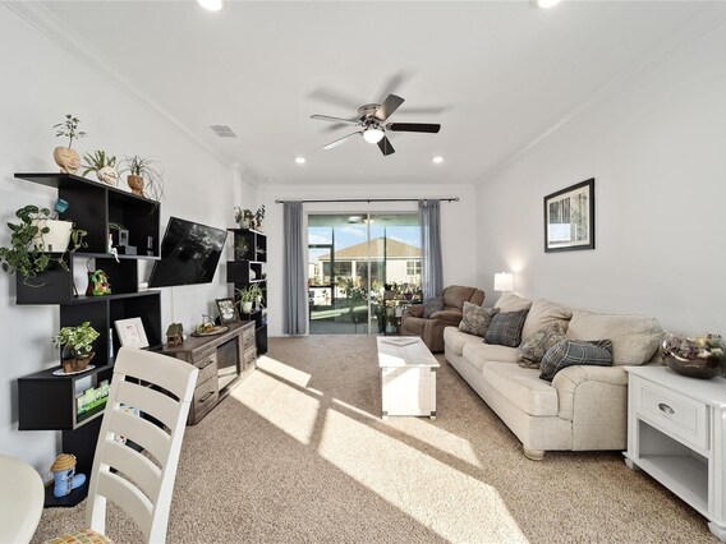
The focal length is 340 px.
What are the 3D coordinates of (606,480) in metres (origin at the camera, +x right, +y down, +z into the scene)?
(1.50, 1.29, 2.05)

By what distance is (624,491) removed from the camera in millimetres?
1957

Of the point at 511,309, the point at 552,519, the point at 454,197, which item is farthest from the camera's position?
the point at 454,197

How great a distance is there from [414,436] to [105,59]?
11.8 feet

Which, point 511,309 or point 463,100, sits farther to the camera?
point 511,309

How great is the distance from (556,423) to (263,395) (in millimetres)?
2643

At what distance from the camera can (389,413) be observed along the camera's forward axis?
2936mm

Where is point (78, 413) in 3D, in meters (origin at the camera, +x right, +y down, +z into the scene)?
(-1.61, 0.80, 1.91)

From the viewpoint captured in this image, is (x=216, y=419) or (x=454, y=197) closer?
(x=216, y=419)

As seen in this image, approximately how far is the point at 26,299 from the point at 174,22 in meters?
1.82

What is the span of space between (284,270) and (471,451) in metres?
4.56

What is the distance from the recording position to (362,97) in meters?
2.89

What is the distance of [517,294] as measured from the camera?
4.69 metres

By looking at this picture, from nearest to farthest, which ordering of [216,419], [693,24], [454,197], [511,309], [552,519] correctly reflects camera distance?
[552,519] < [693,24] < [216,419] < [511,309] < [454,197]

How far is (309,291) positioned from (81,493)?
15.1 feet

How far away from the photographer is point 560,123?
3.49 m

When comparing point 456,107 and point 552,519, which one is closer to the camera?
point 552,519

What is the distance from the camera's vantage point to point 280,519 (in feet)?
5.84

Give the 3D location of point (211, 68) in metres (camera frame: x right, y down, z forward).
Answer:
(-1.13, -1.52, 2.52)

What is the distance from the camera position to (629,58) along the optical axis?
243cm

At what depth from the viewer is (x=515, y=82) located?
8.98ft

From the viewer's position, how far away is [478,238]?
6.13m

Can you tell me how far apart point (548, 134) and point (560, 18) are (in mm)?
1949
